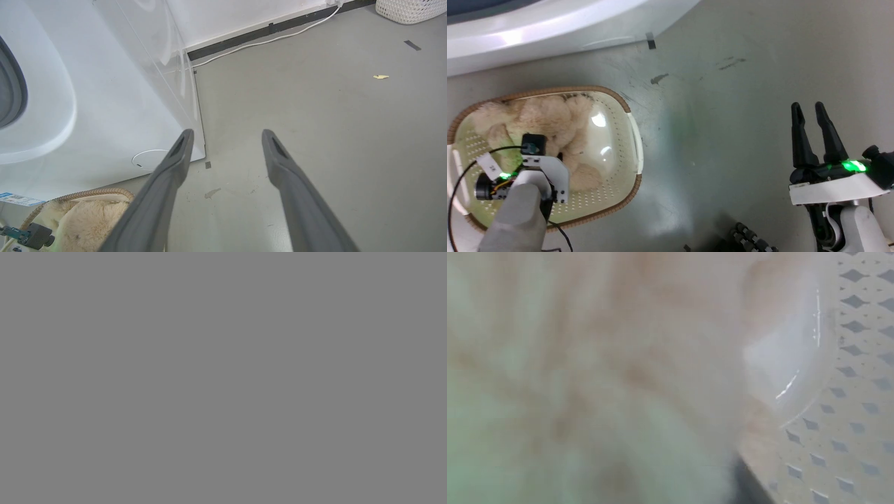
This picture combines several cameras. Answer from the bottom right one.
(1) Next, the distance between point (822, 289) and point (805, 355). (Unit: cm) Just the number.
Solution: 3.4
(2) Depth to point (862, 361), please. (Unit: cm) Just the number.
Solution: 19.5
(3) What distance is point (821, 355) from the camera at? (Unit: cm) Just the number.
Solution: 20.9
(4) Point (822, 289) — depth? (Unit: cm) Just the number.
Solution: 20.0
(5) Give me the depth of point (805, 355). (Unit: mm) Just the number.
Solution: 212
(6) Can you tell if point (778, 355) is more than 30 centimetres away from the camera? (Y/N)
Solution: N
